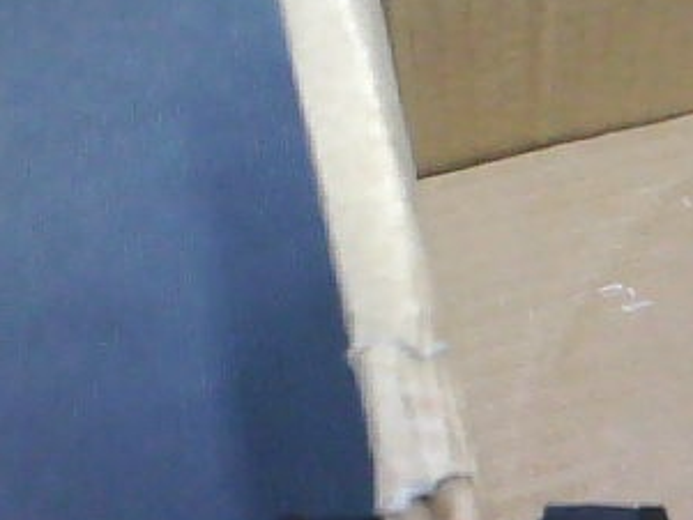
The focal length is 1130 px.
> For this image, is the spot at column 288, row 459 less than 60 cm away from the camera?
Yes.
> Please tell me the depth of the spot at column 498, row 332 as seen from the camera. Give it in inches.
12.2
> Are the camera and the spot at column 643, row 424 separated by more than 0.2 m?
Yes.
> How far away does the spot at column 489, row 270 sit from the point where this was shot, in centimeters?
31.9
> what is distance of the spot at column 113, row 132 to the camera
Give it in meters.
0.536
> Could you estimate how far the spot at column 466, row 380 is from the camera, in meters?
0.305
